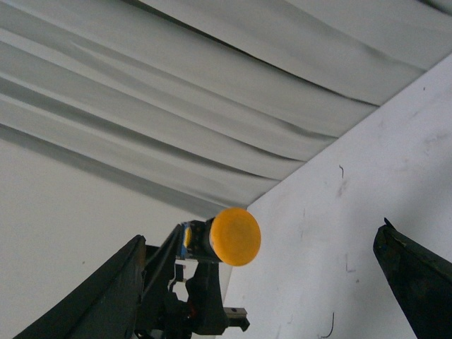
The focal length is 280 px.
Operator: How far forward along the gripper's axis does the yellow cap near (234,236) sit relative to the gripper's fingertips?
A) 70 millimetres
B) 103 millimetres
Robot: A
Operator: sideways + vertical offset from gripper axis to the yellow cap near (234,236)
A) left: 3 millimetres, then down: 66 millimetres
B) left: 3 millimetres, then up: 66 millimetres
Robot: A
